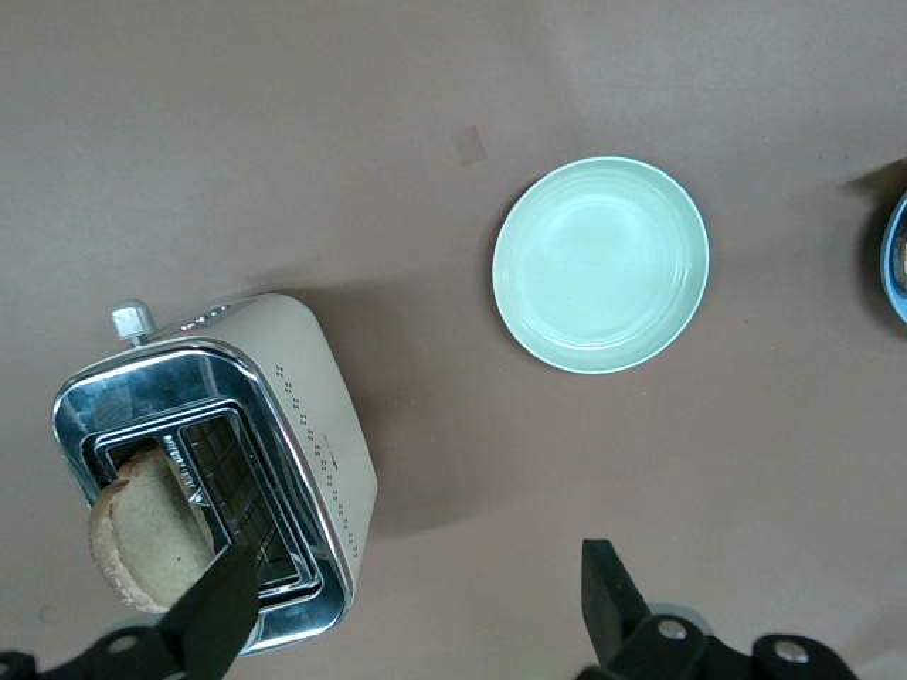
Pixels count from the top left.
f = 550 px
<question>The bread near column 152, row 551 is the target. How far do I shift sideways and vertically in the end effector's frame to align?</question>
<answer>It's 7.5 in to the left and 3.6 in down.</answer>
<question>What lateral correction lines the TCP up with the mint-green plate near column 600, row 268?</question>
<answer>5.6 in to the right, roughly.</answer>
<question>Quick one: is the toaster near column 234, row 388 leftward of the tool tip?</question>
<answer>Yep.</answer>
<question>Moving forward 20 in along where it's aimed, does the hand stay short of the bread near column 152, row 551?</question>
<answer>Nope.</answer>
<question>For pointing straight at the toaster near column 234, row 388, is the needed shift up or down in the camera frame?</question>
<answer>Up from the camera's view.</answer>
